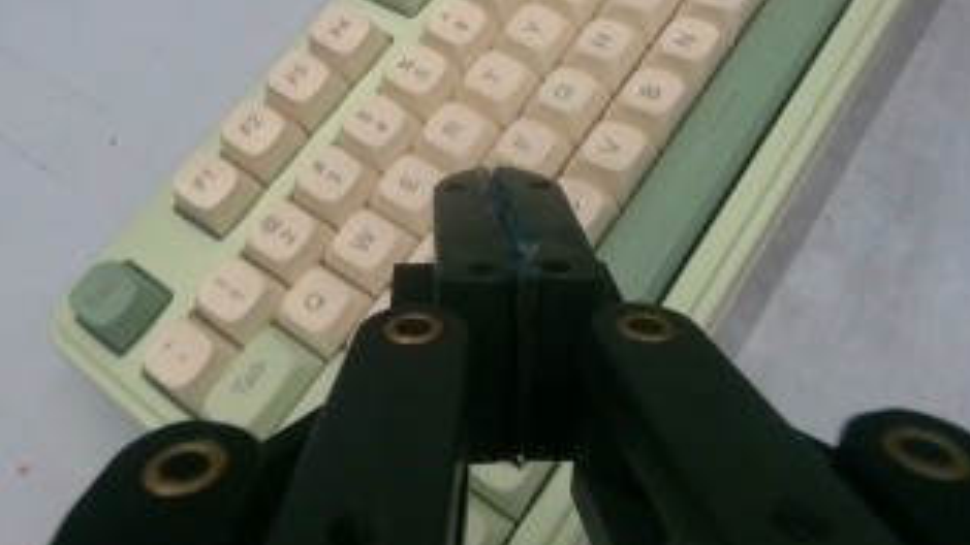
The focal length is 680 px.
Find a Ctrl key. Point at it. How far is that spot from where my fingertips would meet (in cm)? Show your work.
Where the fingertips would meet: at (486, 241), depth ≈ 10.8 cm
Ctrl key: at (119, 298), depth ≈ 16.4 cm
Ahead = object depth - fingertip depth = 16.4 - 10.8 = 5.6 cm
Right of the fingertips ≈ -8.7 cm
Down from the fingertips ≈ 1.2 cm
Straight-line distance = sqrt(ahead^2 + right^2 + down^2) = sqrt(5.6^2 + (-8.7)^2 + 1.2^2) = 10.4 cm
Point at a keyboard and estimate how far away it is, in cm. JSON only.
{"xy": [618, 44], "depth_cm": 17.6}
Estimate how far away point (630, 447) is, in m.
0.069
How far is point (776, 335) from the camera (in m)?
0.165
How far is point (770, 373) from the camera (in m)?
0.162
